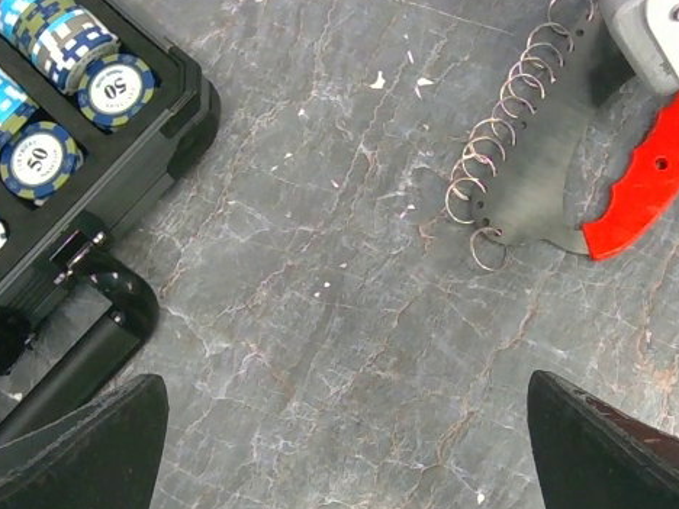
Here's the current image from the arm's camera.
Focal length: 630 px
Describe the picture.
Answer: A black case of blue and yellow poker chips and a flat metal tool with a red handle and wire rings along its edge lie on a grey, marble-patterned surface, with dark gripper fingers at the bottom.
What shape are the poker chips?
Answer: The poker chips are round, flat discs.
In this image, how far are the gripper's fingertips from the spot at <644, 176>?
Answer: 236 millimeters.
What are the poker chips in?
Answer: An open black case
